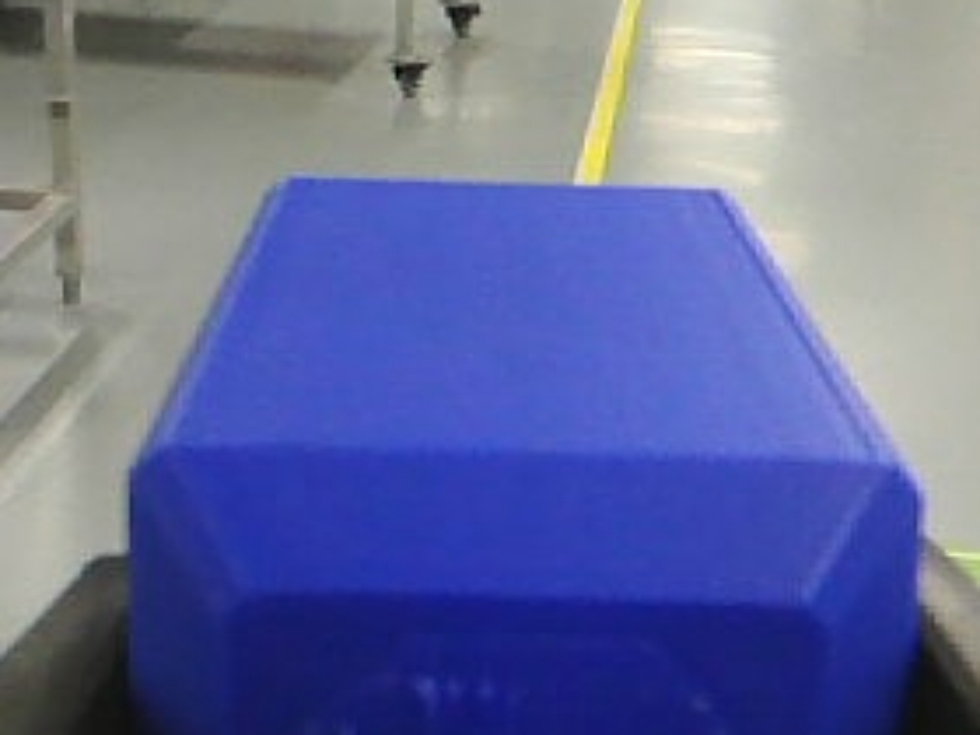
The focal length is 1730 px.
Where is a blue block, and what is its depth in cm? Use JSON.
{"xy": [512, 481], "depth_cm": 9.8}
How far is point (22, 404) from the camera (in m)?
2.52
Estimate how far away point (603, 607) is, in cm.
8.9
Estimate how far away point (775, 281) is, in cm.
13.4
